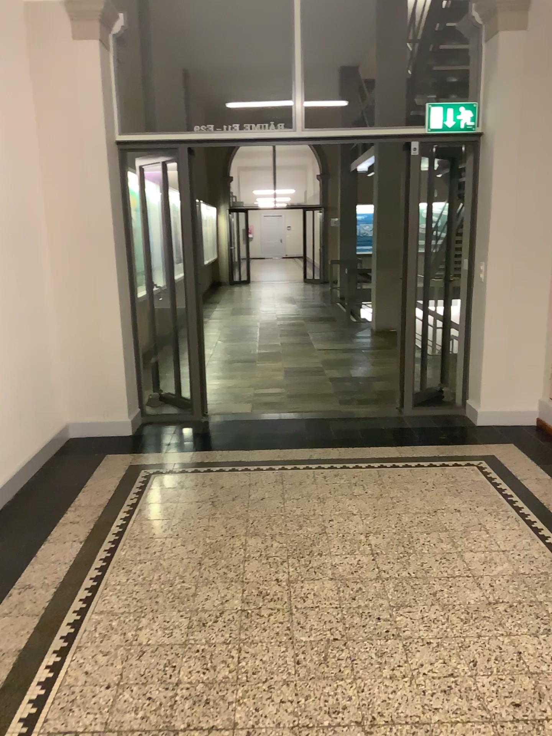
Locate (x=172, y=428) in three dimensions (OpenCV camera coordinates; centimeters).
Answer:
(-76, 51, 457)

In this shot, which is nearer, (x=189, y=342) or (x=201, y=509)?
(x=201, y=509)

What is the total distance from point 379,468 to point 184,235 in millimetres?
2337

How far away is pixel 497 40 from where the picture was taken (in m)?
4.30

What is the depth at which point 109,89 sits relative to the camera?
4.11 meters

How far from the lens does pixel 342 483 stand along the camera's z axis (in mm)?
3686

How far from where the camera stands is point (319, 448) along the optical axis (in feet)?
14.0

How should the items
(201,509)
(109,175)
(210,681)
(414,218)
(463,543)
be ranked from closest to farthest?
(210,681), (463,543), (201,509), (109,175), (414,218)

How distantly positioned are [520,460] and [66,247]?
3.41 meters

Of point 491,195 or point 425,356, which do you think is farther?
point 425,356

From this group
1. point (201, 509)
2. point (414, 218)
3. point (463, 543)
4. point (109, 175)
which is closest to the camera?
point (463, 543)

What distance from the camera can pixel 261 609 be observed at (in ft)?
8.05

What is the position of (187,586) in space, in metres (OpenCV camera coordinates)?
(-0.38, 0.97, 2.62)

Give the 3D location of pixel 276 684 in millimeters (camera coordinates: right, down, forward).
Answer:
(4, 1086, 2049)

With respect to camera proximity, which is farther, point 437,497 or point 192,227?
point 192,227

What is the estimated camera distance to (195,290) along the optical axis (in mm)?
4871

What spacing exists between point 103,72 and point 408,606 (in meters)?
3.72

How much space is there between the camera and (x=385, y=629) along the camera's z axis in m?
2.32

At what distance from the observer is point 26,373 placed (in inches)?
150

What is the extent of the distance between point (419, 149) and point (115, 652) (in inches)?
153

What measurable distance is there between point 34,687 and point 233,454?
7.38 feet

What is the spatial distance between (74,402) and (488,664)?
3.40 m

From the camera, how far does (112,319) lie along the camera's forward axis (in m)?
4.43
